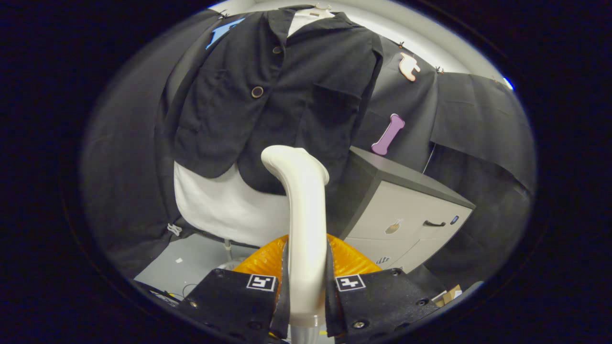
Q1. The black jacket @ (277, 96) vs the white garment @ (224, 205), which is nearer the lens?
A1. black jacket

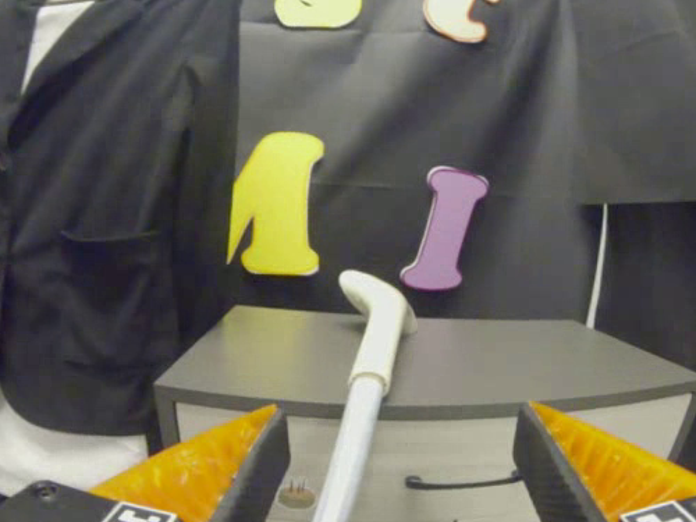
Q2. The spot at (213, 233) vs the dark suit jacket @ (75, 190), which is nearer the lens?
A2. dark suit jacket @ (75, 190)

